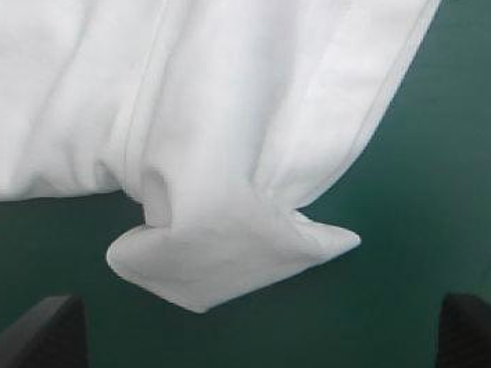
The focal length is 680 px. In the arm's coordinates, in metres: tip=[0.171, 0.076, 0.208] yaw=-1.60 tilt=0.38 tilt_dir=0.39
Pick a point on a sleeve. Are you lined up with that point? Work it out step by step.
Sleeve: pixel (362, 31)
Spot straight below the gripper: (303, 258)
Offset right in the image ≈ 0.018 m
Offset up in the image ≈ 0.079 m
Image right, in the arm's axes = (cos(yaw), sin(yaw)) = (cos(-1.60), sin(-1.60)) = (-0.029, -1.000)
Image up, in the arm's axes = (-sin(yaw), cos(yaw)) = (1.000, -0.029)
Move = offset right × image right + offset up × image up = 0.018 × (-0.029, -1.000) + 0.079 × (1.000, -0.029) = (0.078, -0.020) m
New position = tip + move = (0.171, 0.076) + (0.078, -0.020) = (0.249, 0.056) m
Distance to move = √(0.078² + (-0.020)²) = 0.081 m
Lined up (within 0.02 m)? 0.081 ≥ 0.02, so no
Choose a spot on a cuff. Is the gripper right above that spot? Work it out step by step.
Cuff: pixel (225, 257)
Spot straight below the gripper: (303, 258)
Offset right in the image ≈ -0.025 m
Offset up in the image ≈ 0.000 m
Image right, in the arm's axes = (cos(yaw), sin(yaw)) = (cos(-1.60), sin(-1.60)) = (-0.029, -1.000)
Image up, in the arm's axes = (-sin(yaw), cos(yaw)) = (1.000, -0.029)
Move = offset right × image right + offset up × image up = -0.025 × (-0.029, -1.000) + 0.000 × (1.000, -0.029) = (0.001, 0.025) m
New position = tip + move = (0.171, 0.076) + (0.001, 0.025) = (0.172, 0.101) m
Distance to move = √(0.001² + 0.025²) = 0.025 m
Lined up (within 0.02 m)? 0.025 ≥ 0.02, so no
